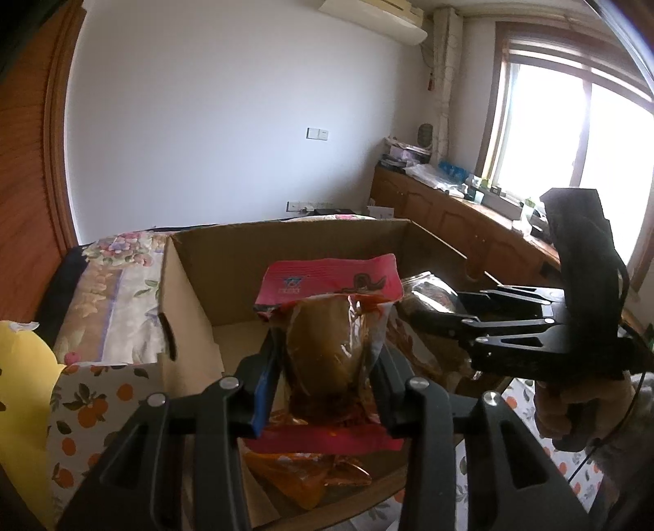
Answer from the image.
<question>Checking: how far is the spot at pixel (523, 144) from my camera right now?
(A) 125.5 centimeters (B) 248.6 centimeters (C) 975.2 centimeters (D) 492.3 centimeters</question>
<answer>(A) 125.5 centimeters</answer>
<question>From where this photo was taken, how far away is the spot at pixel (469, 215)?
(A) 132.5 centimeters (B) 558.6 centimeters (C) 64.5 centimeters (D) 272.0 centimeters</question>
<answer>(A) 132.5 centimeters</answer>
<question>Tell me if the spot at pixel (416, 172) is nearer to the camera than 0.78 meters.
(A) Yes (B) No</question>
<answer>(B) No</answer>
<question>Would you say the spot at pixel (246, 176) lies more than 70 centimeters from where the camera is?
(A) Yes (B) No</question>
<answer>(A) Yes</answer>
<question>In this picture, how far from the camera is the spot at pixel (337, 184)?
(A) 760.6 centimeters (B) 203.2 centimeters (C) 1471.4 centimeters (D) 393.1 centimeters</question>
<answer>(B) 203.2 centimeters</answer>
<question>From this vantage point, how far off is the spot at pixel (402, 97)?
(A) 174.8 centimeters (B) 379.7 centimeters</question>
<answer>(A) 174.8 centimeters</answer>
